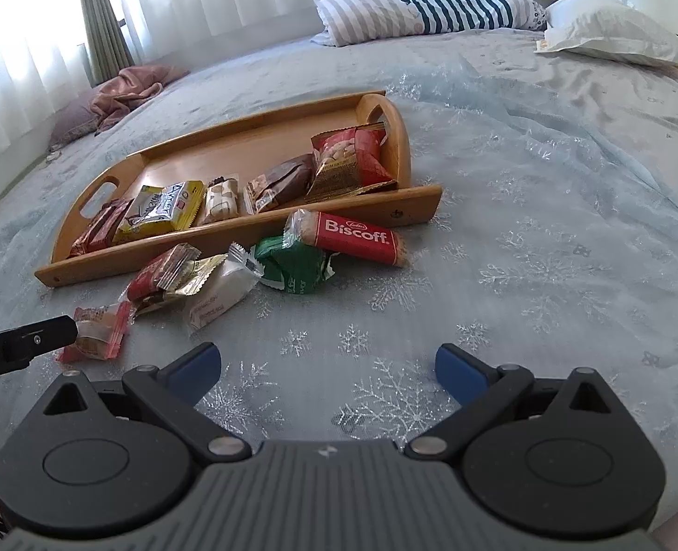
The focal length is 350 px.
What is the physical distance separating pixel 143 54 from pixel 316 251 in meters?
1.858

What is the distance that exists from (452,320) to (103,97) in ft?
4.354

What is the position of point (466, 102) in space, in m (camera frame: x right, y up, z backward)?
(0.149, 0.198, -0.347)

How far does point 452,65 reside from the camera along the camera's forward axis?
1.286 ft

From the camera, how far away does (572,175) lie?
232 mm

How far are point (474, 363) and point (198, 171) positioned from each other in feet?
1.137

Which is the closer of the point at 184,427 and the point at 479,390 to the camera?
the point at 184,427

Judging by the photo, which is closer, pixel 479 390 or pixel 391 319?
pixel 479 390

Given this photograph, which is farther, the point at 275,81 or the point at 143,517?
the point at 275,81

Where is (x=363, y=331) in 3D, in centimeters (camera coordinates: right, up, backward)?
(1.2, -2.8, -17.3)

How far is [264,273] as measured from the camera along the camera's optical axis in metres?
0.198

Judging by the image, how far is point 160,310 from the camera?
20.8 cm

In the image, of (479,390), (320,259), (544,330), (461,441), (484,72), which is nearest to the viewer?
(461,441)

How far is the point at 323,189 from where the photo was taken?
23.5 cm

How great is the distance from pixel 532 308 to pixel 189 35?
184.5cm

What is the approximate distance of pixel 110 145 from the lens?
648 mm

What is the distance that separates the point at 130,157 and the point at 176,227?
0.837ft

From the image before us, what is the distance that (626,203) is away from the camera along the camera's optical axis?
0.642ft

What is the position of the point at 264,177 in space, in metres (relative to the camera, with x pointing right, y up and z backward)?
(-0.062, 0.082, -0.279)

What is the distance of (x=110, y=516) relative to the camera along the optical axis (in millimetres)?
33

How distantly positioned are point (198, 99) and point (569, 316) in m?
0.868

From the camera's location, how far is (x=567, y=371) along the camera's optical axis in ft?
0.430

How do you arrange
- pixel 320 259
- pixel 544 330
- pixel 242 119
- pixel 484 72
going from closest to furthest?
pixel 544 330, pixel 320 259, pixel 242 119, pixel 484 72
